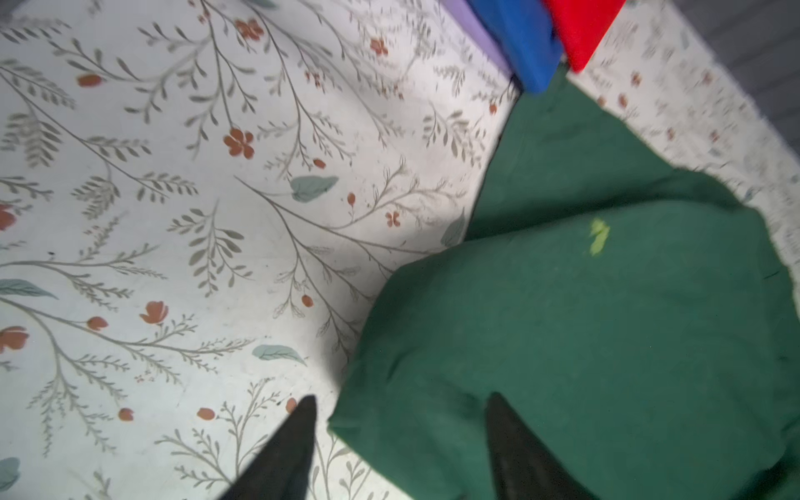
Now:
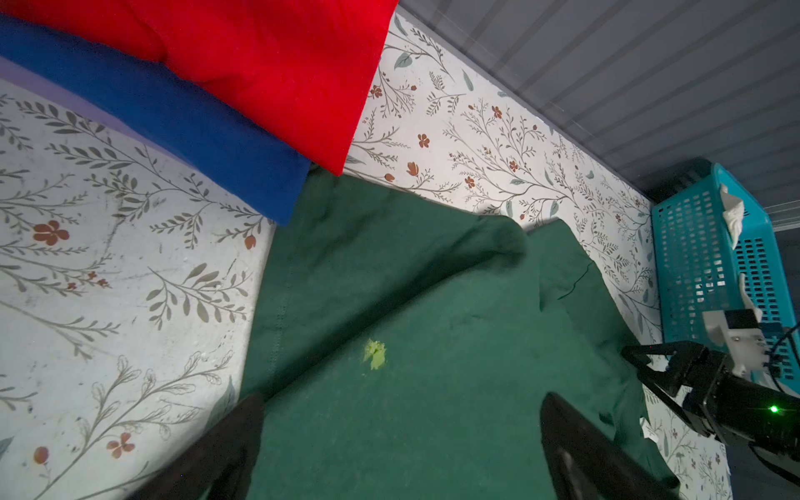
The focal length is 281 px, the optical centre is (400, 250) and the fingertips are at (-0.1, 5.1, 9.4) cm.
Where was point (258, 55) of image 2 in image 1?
out of view
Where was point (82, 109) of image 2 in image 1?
out of view
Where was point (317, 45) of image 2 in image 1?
out of view
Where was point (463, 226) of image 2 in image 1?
[661, 170]
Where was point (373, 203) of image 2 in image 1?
[587, 116]
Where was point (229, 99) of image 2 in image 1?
out of view
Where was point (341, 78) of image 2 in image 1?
out of view
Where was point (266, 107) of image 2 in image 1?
out of view
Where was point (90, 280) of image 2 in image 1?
[394, 90]
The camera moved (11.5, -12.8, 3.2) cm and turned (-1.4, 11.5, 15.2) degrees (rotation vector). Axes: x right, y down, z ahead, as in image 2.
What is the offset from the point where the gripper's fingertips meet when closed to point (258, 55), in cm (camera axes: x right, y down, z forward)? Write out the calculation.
Same point in image 1: out of view, so can't triangulate
Estimated depth ≈ 17.7 cm
Right of the camera ≈ -8.9 cm
Down from the camera ≈ -11.5 cm
Offset = (right, down, depth) − fingertips = (-8.9, -11.5, 17.7) − (-0.1, 5.1, 9.4) = (-8.8, -16.6, 8.3) cm
Would the fingertips close on that exact spot? no
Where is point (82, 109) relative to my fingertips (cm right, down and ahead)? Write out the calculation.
Same point in image 1: out of view, so can't triangulate
Estimated depth ≈ 18.2 cm
Right of the camera ≈ -20.6 cm
Down from the camera ≈ -8.6 cm
Offset = (right, down, depth) − fingertips = (-20.6, -8.6, 18.2) − (-0.1, 5.1, 9.4) = (-20.5, -13.7, 8.8) cm
Would the fingertips close on that exact spot? no
